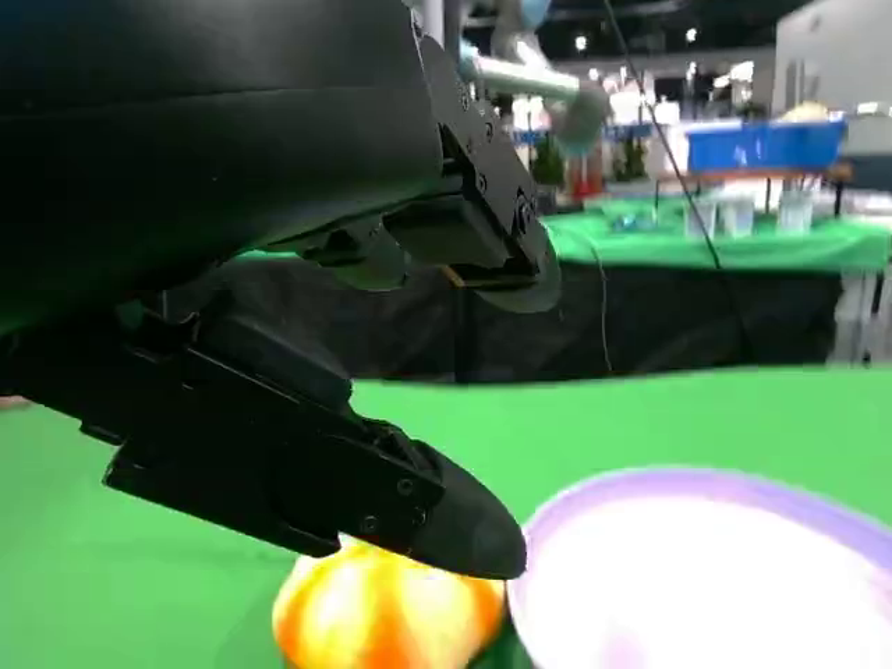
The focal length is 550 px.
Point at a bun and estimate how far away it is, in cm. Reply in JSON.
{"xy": [383, 613], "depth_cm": 21.4}
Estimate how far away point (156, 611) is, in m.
0.28
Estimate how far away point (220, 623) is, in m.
0.27
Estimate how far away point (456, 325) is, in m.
0.93
